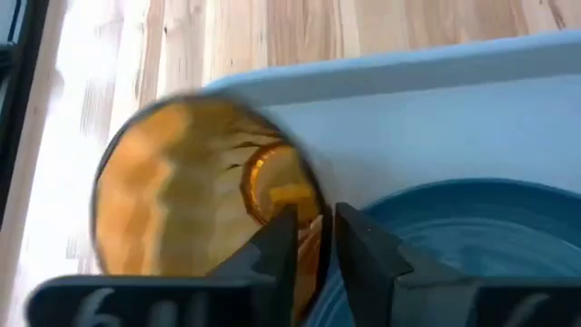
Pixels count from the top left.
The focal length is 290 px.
camera range to the plate at x=472, y=237 - 18.5 centimeters
sideways and up-down TCP shift to the plate at x=472, y=237 - 10.4 centimeters right / 5.1 centimeters down
